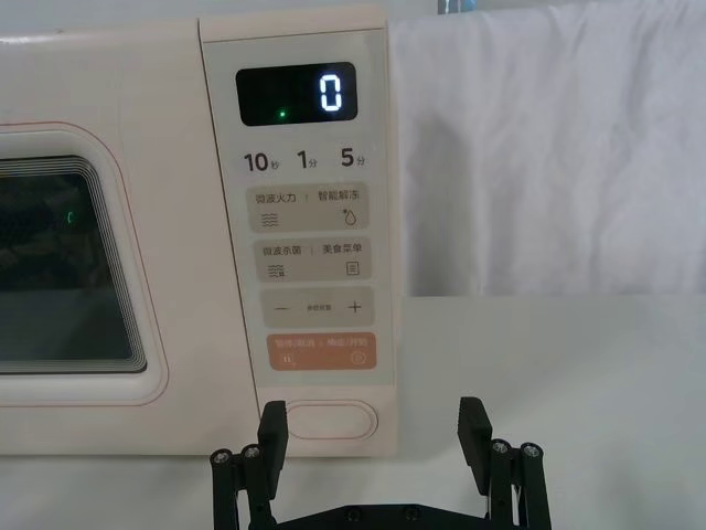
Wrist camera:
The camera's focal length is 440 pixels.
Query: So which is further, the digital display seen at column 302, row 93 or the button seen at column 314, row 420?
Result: That's the button.
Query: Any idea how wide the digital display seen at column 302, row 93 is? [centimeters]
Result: My estimate is 2.4 centimeters.
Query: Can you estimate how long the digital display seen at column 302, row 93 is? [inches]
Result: I'd put the digital display seen at column 302, row 93 at 2.1 inches.
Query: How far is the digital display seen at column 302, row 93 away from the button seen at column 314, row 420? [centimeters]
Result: Approximately 17.7 centimeters.
